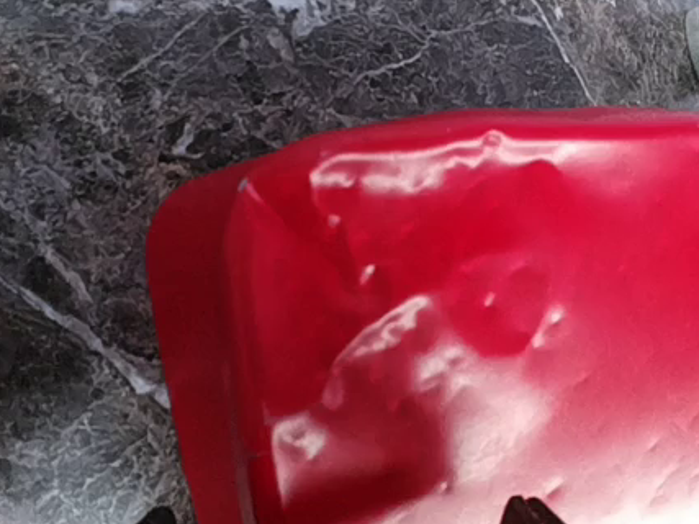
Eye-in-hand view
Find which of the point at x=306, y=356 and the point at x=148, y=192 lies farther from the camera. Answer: The point at x=148, y=192 is more distant.
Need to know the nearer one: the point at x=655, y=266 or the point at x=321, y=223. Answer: That would be the point at x=321, y=223.
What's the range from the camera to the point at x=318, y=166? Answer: 9.2 centimeters.
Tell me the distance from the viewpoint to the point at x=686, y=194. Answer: It's 11.9 centimeters away.
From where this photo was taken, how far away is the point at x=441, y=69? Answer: It's about 20.0 centimeters away.
